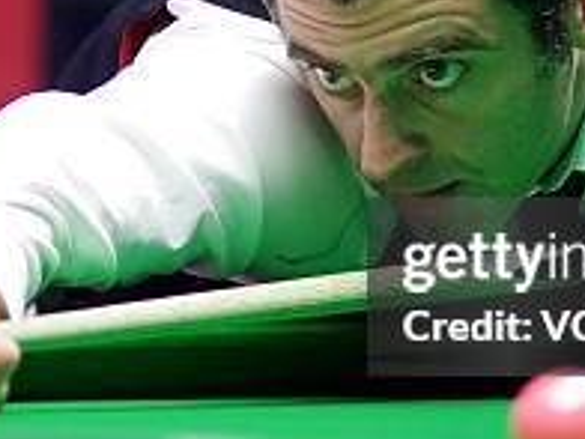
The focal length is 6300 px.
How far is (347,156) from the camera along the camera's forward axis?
6173mm

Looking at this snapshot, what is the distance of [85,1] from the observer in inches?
601

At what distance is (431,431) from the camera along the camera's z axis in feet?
15.9

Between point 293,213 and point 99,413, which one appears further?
point 293,213

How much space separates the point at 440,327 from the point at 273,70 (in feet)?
2.39

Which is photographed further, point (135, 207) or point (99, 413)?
point (135, 207)

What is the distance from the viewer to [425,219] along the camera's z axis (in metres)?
6.00

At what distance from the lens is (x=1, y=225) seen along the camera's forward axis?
5.58m

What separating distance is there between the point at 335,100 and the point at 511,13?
19 cm

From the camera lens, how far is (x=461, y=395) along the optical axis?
551 centimetres

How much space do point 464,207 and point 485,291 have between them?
1.45ft

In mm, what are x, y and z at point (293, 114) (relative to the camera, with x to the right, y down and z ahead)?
(1, -102, 6140)

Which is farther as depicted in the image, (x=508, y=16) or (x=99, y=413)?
(x=508, y=16)

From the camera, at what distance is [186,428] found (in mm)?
4756

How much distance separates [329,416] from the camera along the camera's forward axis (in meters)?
5.09

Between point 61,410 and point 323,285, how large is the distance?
0.60 m

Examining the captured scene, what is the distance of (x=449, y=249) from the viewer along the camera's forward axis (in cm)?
579

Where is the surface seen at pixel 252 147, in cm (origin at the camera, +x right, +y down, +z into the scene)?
(-4, -7, 605)

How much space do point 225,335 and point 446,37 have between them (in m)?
0.53

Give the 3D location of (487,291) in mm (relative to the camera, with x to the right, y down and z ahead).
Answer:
(175, 64, 5638)

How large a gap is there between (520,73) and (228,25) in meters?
0.50
